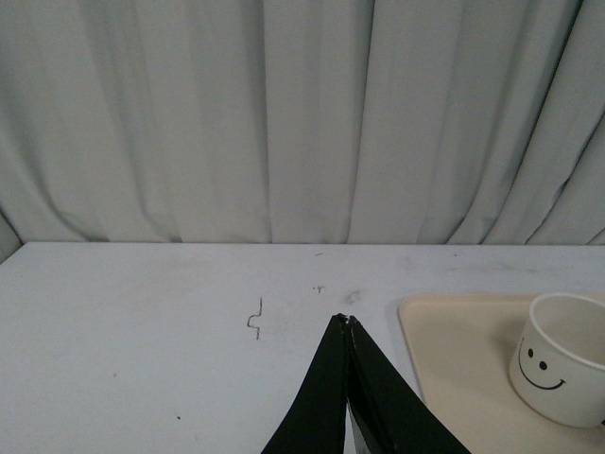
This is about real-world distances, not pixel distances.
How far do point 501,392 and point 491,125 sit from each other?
31.9cm

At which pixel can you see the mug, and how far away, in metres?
(563, 363), 0.307 metres

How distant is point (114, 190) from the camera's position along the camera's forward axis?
527 mm

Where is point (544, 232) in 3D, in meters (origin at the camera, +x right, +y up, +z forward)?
(0.374, 0.001, 0.580)

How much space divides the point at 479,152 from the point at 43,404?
0.574 meters

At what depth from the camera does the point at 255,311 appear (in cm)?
47.0

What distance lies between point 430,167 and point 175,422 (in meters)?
0.421

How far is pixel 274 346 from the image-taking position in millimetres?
421

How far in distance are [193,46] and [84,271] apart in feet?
1.151

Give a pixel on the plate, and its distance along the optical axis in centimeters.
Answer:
(454, 350), 41.5 centimeters

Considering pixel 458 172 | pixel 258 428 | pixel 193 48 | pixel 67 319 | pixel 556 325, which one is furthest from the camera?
pixel 458 172

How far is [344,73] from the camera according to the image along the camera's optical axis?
432mm

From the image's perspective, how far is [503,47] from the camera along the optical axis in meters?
0.429

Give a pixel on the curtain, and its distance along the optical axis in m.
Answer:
(283, 113), 0.457 m

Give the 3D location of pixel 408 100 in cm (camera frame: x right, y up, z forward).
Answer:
(12.7, 15.8, 45.0)

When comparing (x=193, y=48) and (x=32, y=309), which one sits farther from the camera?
(x=32, y=309)

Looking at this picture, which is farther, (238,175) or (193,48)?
(238,175)

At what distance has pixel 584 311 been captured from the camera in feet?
1.185

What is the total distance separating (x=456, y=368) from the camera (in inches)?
15.48

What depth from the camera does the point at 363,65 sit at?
0.434 meters
